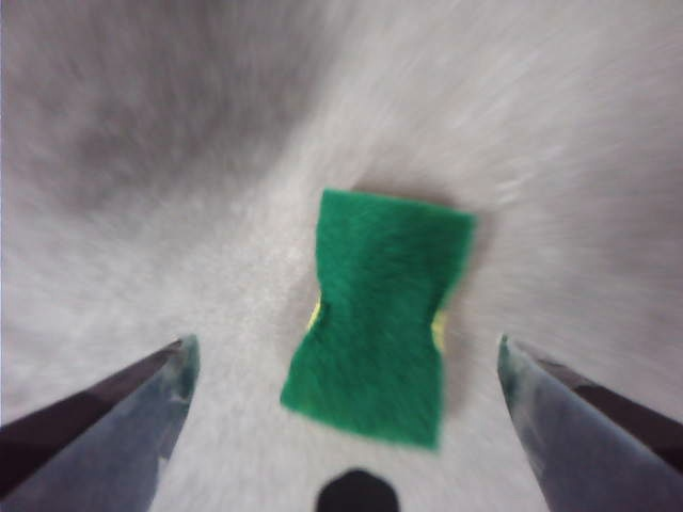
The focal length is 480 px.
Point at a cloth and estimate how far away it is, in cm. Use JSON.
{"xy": [379, 314], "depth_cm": 20.6}
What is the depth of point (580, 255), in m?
0.23
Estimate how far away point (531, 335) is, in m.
0.23
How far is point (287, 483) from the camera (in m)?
0.24
